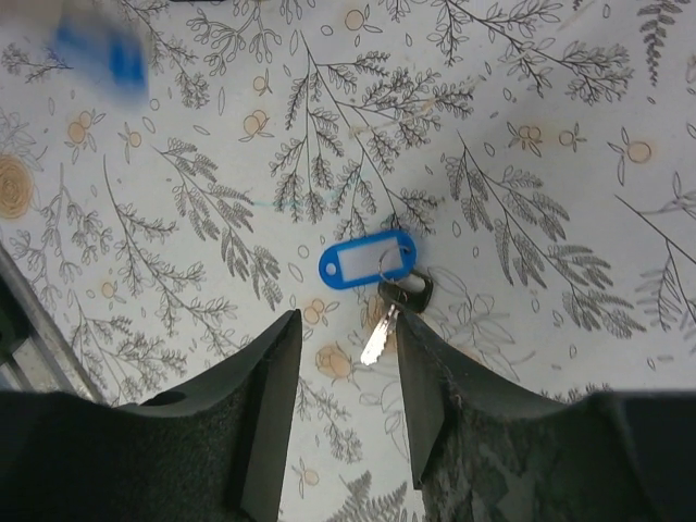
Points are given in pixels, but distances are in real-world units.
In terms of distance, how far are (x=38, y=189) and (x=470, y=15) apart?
263mm

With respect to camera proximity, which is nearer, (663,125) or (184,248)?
(663,125)

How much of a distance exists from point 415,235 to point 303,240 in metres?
0.056

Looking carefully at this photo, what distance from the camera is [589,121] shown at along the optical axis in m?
0.171

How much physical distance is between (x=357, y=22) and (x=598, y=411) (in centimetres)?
20.3

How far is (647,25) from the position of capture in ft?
0.534

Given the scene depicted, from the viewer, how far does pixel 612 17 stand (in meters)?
0.166

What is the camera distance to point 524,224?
7.18 inches

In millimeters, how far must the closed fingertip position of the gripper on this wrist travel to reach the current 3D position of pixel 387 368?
67

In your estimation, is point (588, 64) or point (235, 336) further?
point (235, 336)

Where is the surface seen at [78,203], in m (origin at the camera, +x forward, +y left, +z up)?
(0.251, 0.162, 0.037)

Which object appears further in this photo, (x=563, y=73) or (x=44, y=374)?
(x=44, y=374)

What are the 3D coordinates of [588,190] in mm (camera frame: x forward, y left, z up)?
(174, -98, 31)

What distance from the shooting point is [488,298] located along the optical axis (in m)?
0.190

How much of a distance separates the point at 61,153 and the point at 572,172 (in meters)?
0.277

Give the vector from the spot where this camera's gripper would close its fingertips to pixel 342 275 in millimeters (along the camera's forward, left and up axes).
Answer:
(56, 4, 14)

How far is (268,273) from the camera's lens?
21.9 cm

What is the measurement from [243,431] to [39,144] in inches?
10.72

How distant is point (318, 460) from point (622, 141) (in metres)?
0.204

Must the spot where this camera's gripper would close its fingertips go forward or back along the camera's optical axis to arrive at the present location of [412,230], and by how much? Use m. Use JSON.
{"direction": "forward", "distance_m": 0.047}

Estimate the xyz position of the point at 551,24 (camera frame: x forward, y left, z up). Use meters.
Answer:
(0.172, -0.082, 0.099)

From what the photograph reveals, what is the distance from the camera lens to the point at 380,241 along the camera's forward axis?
0.650 ft

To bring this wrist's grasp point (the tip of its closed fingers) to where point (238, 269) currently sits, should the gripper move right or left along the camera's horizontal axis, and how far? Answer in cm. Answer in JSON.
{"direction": "left", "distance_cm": 5.9}

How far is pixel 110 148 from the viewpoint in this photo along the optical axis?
9.45 inches

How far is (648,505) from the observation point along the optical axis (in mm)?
29

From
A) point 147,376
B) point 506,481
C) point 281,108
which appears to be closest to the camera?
point 506,481

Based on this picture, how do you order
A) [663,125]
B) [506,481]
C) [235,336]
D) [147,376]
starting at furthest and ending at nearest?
[147,376] → [235,336] → [663,125] → [506,481]
